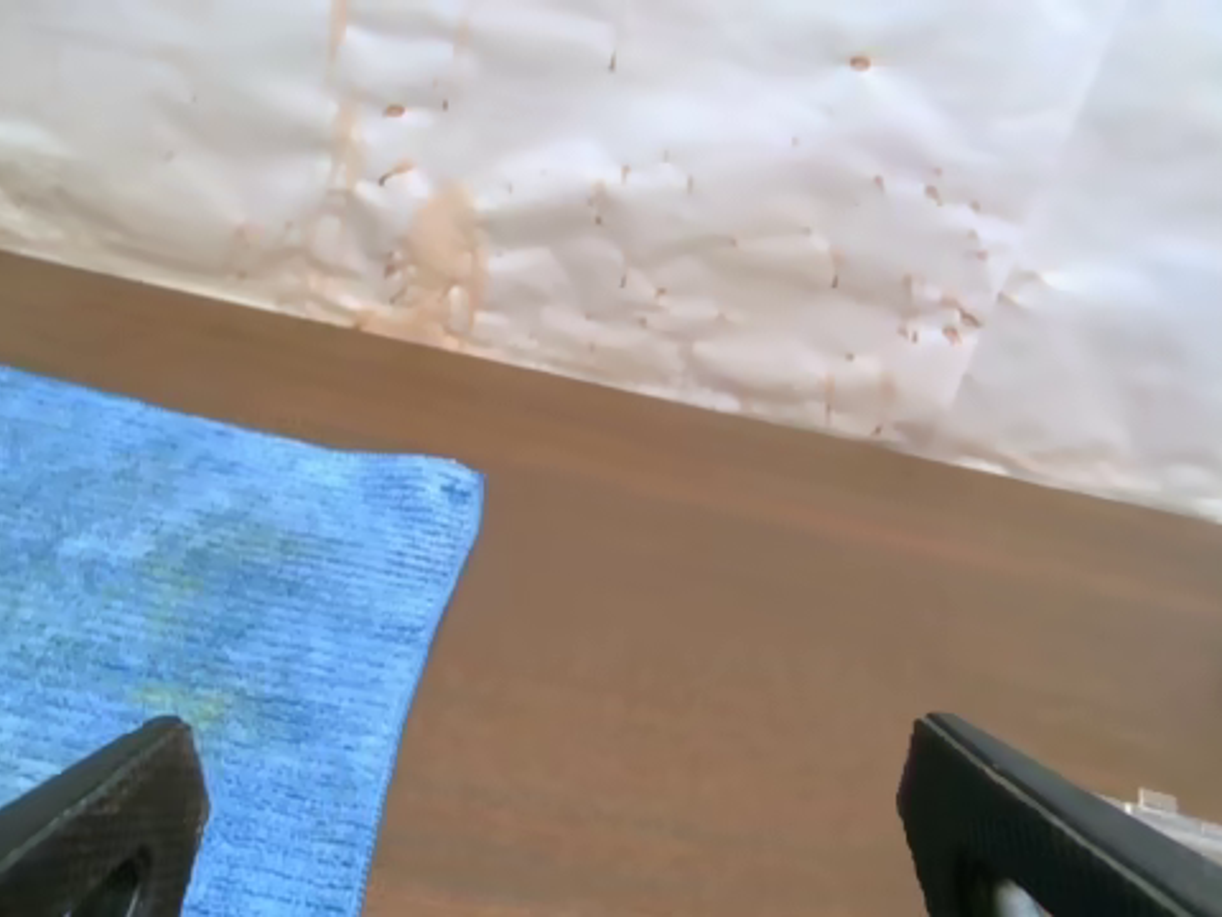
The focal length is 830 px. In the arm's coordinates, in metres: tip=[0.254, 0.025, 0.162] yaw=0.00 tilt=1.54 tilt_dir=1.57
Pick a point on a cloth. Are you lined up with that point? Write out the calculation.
Cloth: at (44, 612)
Where the gripper would land if lowered vertically: below the image
Gap right in the image ≈ -0.171 m
Gap up in the image ≈ 0.171 m
Image right, in the arm's axes = (cos(yaw), sin(yaw)) = (cos(0.00), sin(0.00)) = (1.000, 0.000)
Image up, in the arm's axes = (-sin(yaw), cos(yaw)) = (0.000, 1.000)
Move = gap right × image right + gap up × image up = -0.171 × (1.000, 0.000) + 0.171 × (0.000, 1.000) = (-0.171, 0.171) m
New position = tip + move = (0.254, 0.025) + (-0.171, 0.171) = (0.083, 0.196) m
Distance to move = √((-0.171)² + 0.171²) = 0.242 m
Lined up (within 0.02 m)? 0.242 ≥ 0.02, so no
